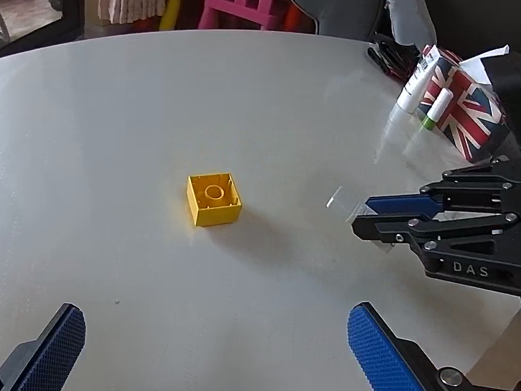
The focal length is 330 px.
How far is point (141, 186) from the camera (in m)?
0.252
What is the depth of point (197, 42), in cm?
41.7
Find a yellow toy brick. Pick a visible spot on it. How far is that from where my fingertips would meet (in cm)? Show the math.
Where the fingertips would meet: pixel (216, 304), depth ~ 13.1 cm
Yellow toy brick: pixel (214, 198), depth ~ 23.8 cm
Forward = object depth - fingertip depth = 23.8 - 13.1 = 10.7 cm
Right of the fingertips ~ -0.2 cm
Down from the fingertips ~ -5.0 cm
Distance = sqrt(forward**2 + right**2 + down**2) = sqrt(10.7**2 + (-0.2)**2 + (-5.0)**2) = 11.8 cm
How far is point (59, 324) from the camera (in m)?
0.095
